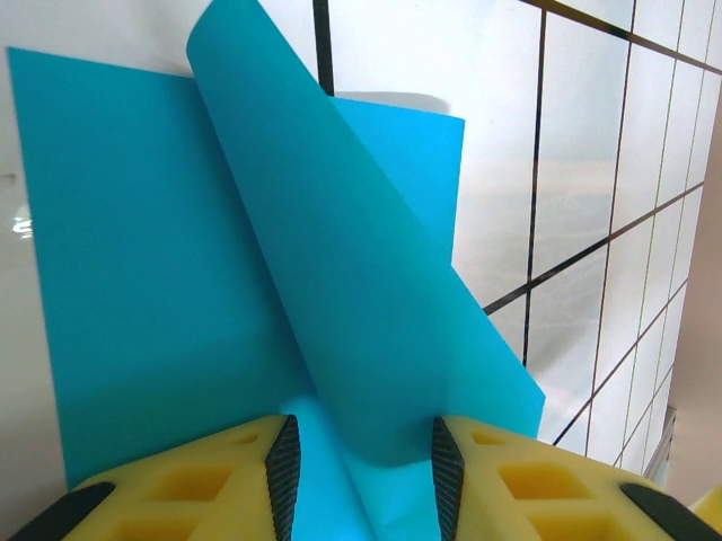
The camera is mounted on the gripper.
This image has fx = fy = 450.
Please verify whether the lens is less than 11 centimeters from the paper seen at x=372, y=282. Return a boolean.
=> true
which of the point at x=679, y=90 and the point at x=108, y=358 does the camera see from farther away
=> point at x=679, y=90
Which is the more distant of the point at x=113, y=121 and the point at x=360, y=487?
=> point at x=360, y=487
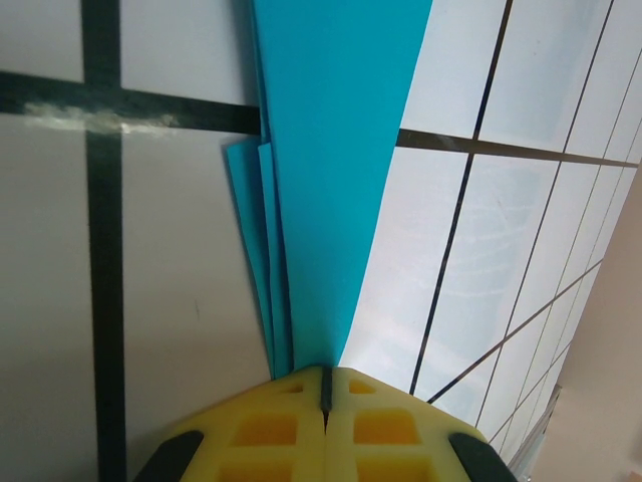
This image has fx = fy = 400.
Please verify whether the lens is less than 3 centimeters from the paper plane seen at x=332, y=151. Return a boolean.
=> false
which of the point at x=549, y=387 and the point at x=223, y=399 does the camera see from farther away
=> point at x=549, y=387
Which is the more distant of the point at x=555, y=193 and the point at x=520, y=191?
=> point at x=555, y=193
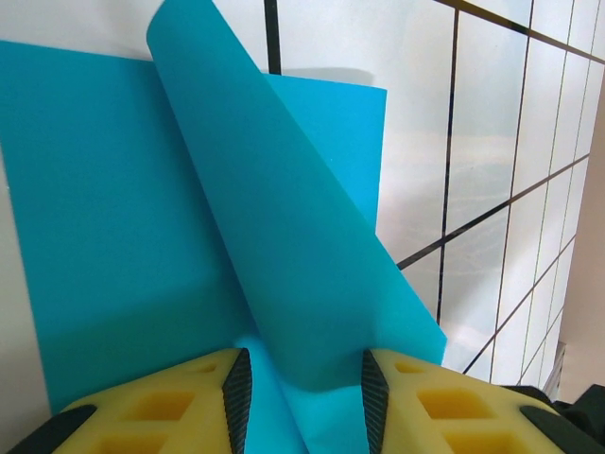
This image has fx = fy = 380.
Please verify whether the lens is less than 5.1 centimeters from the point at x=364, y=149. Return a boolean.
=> false
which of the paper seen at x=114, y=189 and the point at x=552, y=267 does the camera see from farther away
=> point at x=552, y=267
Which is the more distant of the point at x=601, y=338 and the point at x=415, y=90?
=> point at x=601, y=338
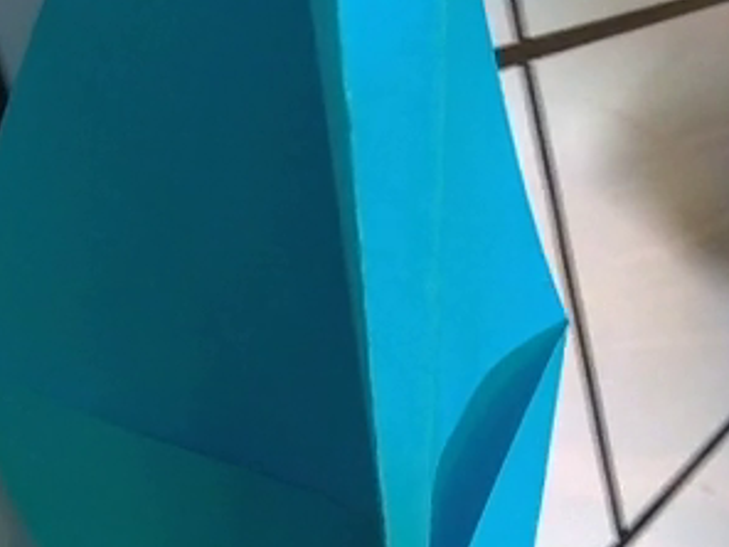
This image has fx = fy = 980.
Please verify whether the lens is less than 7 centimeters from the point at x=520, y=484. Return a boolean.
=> false
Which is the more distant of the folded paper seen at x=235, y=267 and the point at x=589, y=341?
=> point at x=589, y=341
